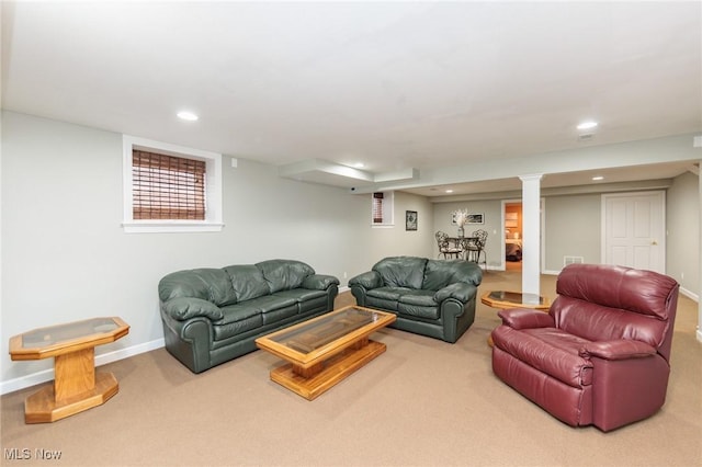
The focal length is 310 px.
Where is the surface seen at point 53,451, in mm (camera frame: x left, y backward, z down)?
(1806, -1853, 1320)

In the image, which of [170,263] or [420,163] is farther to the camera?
[420,163]

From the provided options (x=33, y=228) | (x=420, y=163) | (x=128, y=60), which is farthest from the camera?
(x=420, y=163)

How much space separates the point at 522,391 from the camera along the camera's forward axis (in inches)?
91.4

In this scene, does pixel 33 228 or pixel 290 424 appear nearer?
pixel 290 424

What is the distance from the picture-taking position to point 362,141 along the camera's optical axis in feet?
11.7

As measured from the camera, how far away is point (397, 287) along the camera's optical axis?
443 cm

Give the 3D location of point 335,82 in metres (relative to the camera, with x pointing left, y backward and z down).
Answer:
(0.11, -2.11, -1.04)

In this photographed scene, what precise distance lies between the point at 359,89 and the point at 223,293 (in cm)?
271

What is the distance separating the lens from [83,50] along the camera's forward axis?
5.58 feet

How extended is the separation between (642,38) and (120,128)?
13.3 feet

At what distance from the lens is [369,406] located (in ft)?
7.45

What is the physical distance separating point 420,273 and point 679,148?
3.18m

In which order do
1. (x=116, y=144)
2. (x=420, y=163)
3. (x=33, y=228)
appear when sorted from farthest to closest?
(x=420, y=163) → (x=116, y=144) → (x=33, y=228)

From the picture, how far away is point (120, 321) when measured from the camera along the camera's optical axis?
8.77 ft

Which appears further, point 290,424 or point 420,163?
point 420,163

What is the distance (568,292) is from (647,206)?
5.70 metres

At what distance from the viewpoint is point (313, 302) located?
13.3 ft

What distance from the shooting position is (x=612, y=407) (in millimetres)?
1922

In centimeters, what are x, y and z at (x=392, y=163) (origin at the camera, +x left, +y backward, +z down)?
(-64, -478, -109)

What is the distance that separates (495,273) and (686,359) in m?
5.26

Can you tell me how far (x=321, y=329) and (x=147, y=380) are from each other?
5.16 feet

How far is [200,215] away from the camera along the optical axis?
407 centimetres
